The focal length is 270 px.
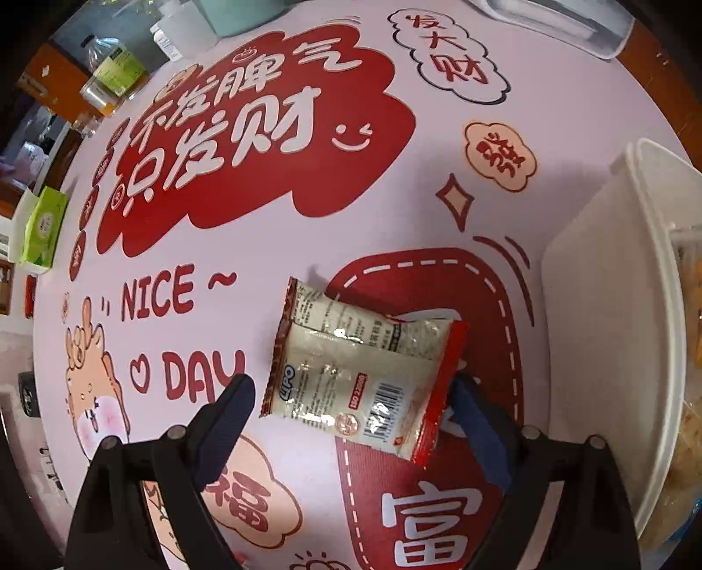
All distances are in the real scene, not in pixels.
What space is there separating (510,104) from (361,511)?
0.914 feet

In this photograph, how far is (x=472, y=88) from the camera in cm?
13.5

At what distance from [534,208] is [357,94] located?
0.460 feet

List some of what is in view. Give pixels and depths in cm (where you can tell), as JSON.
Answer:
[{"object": "white bin", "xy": [614, 307]}, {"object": "white-and-red snack pack", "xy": [363, 373], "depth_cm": 10.8}]

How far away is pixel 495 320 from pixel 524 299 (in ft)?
0.067

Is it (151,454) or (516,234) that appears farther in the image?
(516,234)

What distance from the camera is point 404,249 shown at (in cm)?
12.8

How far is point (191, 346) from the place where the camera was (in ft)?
0.462

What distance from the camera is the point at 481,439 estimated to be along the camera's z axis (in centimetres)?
7.8

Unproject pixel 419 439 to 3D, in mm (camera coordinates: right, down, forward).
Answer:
(30, 61, 105)

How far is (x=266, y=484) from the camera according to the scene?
0.122 metres

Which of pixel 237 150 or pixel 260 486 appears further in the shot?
pixel 237 150

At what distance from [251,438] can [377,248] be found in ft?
0.401

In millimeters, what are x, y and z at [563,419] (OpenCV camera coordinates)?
(105, 58, 92)

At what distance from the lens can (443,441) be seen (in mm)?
111

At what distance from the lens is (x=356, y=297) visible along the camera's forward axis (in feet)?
0.420

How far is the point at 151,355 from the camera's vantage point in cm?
14.6

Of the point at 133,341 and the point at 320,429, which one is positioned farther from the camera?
the point at 133,341
